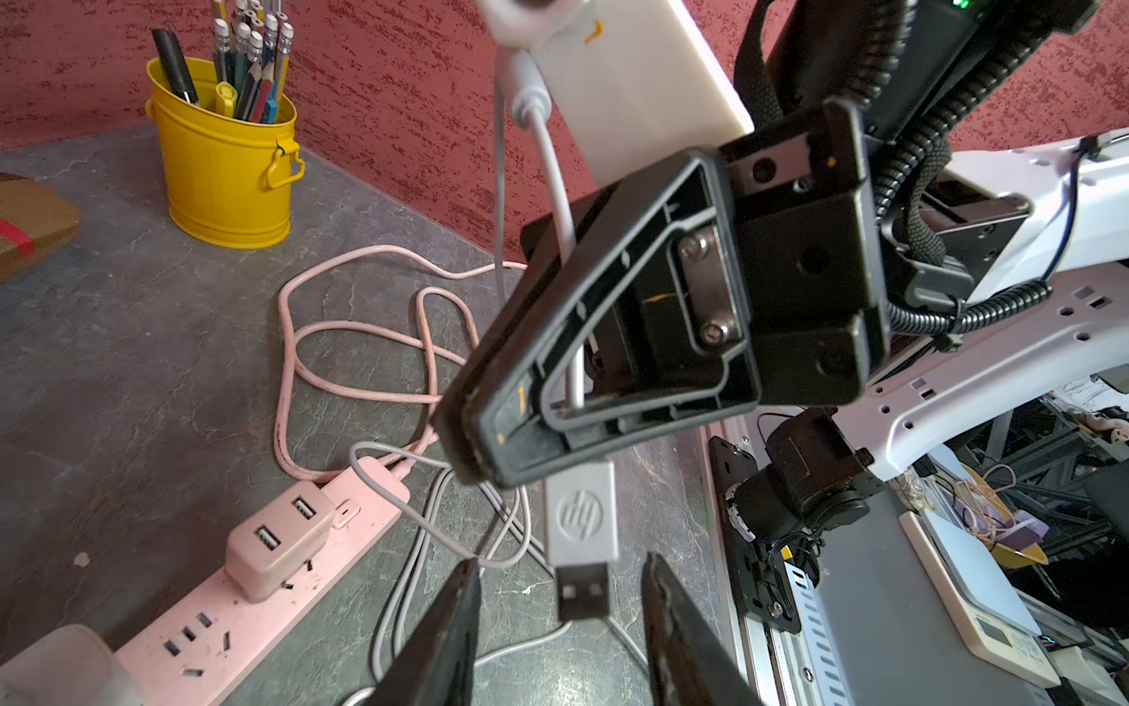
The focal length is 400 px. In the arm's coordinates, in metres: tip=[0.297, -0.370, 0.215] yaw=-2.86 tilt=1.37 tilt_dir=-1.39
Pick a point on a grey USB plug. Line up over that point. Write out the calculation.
Grey USB plug: at (580, 519)
Where the gripper would land: (560, 574)
Gap right in the picture ≈ -0.005 m (measured in the arm's xy plane; from this camera angle, the point appears right of the landing spot)
Gap up in the picture ≈ 0.002 m
Picture right, in the arm's axes = (cos(yaw), sin(yaw)) = (cos(-2.86), sin(-2.86)) = (-0.961, -0.278)
Picture up, in the arm's axes = (-sin(yaw), cos(yaw)) = (0.278, -0.961)
Move = gap right × picture right + gap up × picture up = -0.005 × (-0.961, -0.278) + 0.002 × (0.278, -0.961) = (0.005, -0.001) m
Target = tip + move = (0.297, -0.370) + (0.005, -0.001) = (0.302, -0.371) m
Length of the move = √(0.005² + (-0.001)²) = 0.005 m
Lined up before moving (within 0.02 m)? 0.005 < 0.02, so yes
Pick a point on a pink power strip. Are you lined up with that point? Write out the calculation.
Pink power strip: at (244, 617)
Where the gripper would land: (560, 574)
Gap right in the picture ≈ -0.089 m
Gap up in the picture ≈ 0.031 m (measured in the arm's xy plane; from this camera angle, the point appears below the landing spot)
Picture right, in the arm's axes = (cos(yaw), sin(yaw)) = (cos(-2.86), sin(-2.86)) = (-0.961, -0.278)
Picture up, in the arm's axes = (-sin(yaw), cos(yaw)) = (0.278, -0.961)
Move = gap right × picture right + gap up × picture up = -0.089 × (-0.961, -0.278) + 0.031 × (0.278, -0.961) = (0.094, -0.005) m
Target = tip + move = (0.297, -0.370) + (0.094, -0.005) = (0.391, -0.375) m
Length of the move = √(0.094² + (-0.005)²) = 0.094 m
Lined up (within 0.02 m)? 0.094 ≥ 0.02, so no
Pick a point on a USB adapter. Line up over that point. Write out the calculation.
USB adapter: at (279, 538)
Where the gripper would land: (560, 574)
Gap right in the picture ≈ -0.084 m
Gap up in the picture ≈ 0.049 m
Picture right, in the arm's axes = (cos(yaw), sin(yaw)) = (cos(-2.86), sin(-2.86)) = (-0.961, -0.278)
Picture up, in the arm's axes = (-sin(yaw), cos(yaw)) = (0.278, -0.961)
Move = gap right × picture right + gap up × picture up = -0.084 × (-0.961, -0.278) + 0.049 × (0.278, -0.961) = (0.094, -0.024) m
Target = tip + move = (0.297, -0.370) + (0.094, -0.024) = (0.391, -0.394) m
Length of the move = √(0.094² + (-0.024)²) = 0.097 m
Lined up before moving (within 0.02 m)? 0.097 ≥ 0.02, so no
